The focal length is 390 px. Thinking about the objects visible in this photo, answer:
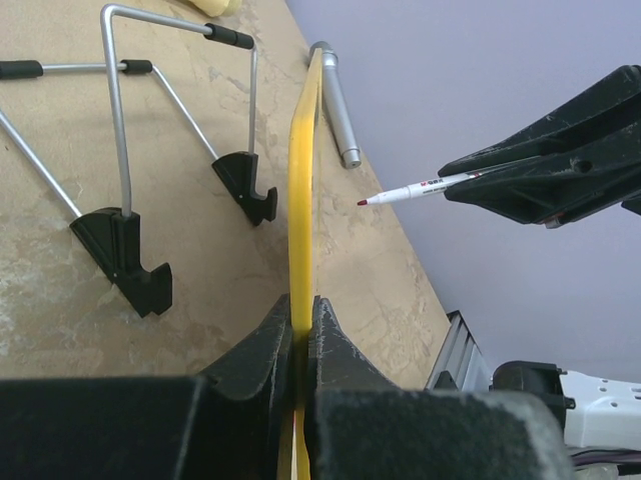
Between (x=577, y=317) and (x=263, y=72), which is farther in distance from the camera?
(x=577, y=317)

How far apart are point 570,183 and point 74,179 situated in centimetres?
32.4

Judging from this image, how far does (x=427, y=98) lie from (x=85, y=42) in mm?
532

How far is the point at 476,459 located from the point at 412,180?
71.6 cm

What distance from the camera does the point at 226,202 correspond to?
0.356 metres

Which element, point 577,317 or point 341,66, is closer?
point 577,317

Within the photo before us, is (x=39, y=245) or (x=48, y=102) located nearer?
(x=39, y=245)

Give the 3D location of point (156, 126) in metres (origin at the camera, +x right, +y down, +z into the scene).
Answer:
(-0.142, -0.097, 0.323)

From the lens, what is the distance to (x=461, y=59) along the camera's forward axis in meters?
0.643

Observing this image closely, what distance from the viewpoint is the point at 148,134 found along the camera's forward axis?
0.312 meters

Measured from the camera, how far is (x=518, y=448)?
3.1cm

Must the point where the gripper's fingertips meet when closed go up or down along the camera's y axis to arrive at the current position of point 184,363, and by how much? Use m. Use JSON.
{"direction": "down", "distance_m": 0.055}

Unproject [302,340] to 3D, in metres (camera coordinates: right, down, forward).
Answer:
(-0.007, 0.028, 0.110)

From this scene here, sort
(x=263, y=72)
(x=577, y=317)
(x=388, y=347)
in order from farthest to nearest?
(x=577, y=317)
(x=263, y=72)
(x=388, y=347)

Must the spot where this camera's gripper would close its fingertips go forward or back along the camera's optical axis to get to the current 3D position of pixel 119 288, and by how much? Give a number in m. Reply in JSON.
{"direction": "forward", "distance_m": 0.090}

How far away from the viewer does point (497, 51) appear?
0.619m

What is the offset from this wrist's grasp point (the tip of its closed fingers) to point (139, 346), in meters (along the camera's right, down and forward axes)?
(-0.106, 0.039, 0.089)

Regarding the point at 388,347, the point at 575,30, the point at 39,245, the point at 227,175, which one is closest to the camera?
the point at 39,245

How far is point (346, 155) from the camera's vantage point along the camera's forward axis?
1.966 ft

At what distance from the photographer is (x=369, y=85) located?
71.6 centimetres

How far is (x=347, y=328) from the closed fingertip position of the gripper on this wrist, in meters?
0.289

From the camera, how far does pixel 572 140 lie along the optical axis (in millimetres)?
252

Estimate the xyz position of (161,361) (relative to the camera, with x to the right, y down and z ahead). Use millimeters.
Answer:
(-104, 75, 245)

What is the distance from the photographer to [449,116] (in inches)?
26.38

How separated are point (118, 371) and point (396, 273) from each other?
1.446 feet

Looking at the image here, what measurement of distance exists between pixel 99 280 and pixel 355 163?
43.6cm

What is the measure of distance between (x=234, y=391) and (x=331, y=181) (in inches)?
19.42
